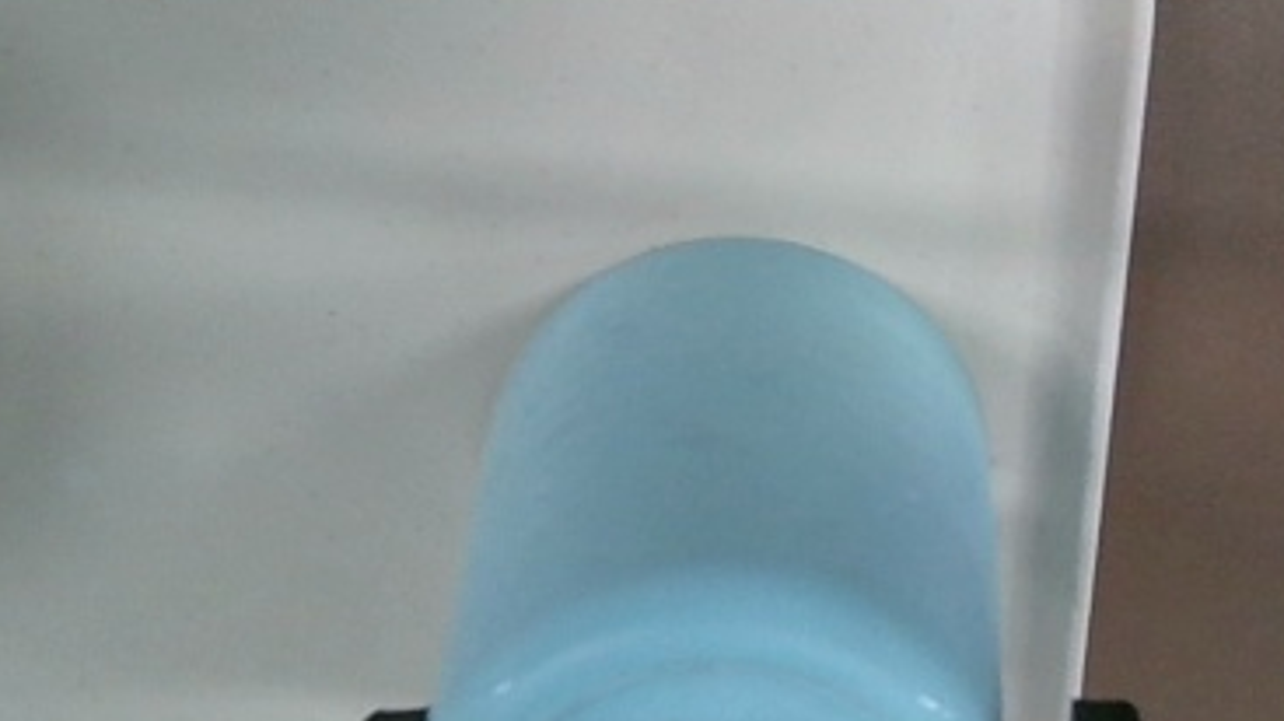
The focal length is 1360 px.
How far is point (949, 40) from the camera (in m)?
0.188
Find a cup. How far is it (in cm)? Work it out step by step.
Position in the image: (732, 579)
Endpoints: (449, 651), (998, 651)
Apparent span = 998 - 449 = 549 px
Physical span ≈ 5.5 cm
Distance from the camera = focal length · physical span / apparent span = 1360 · 5.5 / 549 = 13.6 cm
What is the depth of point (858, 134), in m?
0.191
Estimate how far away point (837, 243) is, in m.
0.196
